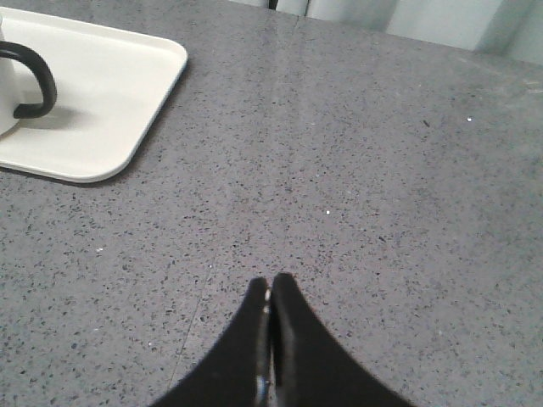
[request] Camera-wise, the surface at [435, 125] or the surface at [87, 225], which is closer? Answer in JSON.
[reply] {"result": "surface at [87, 225]"}
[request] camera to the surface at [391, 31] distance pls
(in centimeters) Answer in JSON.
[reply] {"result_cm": 60.5}
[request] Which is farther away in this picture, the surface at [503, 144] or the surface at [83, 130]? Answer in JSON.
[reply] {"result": "surface at [503, 144]"}
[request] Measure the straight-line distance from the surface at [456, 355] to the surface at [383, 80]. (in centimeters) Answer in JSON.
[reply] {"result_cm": 31.9}
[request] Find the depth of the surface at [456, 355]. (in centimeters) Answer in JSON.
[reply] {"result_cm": 27.3}
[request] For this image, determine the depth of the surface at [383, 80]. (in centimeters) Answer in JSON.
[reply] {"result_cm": 48.8}
